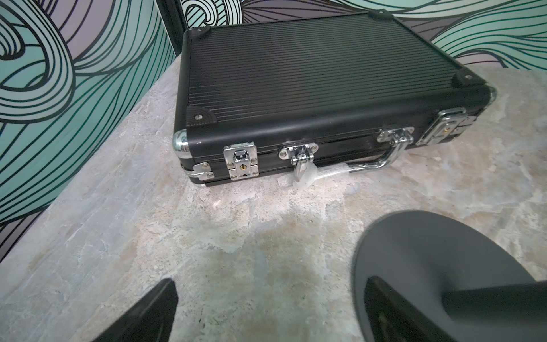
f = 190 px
For this image, is the camera closer to the spot at pixel (x=54, y=257) or not, when compared with the spot at pixel (x=365, y=40)? Write 1 for yes and 0 for no.
Answer:
1
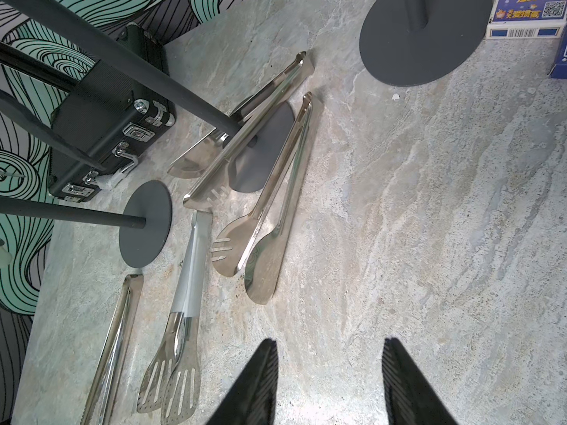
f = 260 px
For this image, is the camera closer to the spot at pixel (x=455, y=64) or not, when compared with the spot at pixel (x=165, y=396)? Write 1 for yes and 0 for no.
Answer:
1
